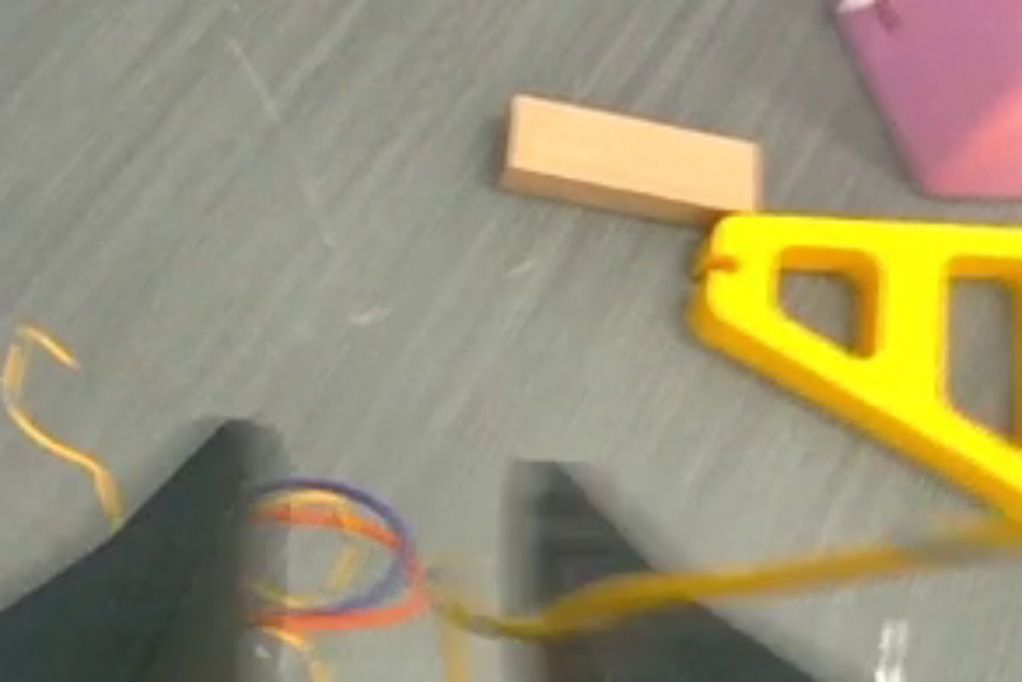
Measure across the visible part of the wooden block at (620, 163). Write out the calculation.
Real span ≈ 7.6 cm
Opposite edges: (508, 141), (758, 190)
Apparent span = sqrt((758 - 508)^2 + (190 - 141)^2) = 255 px
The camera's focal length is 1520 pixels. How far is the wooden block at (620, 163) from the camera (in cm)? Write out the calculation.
Depth = focal length * real span / apparent span = 1520 * 7.6 / 255 = 45.3 cm
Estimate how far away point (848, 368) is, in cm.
42.1
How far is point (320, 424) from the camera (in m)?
0.396
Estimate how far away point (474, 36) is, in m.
0.463
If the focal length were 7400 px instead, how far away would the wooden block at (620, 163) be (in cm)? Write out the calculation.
Depth = focal length * real span / apparent span = 7400 * 7.6 / 255 = 220.5 cm
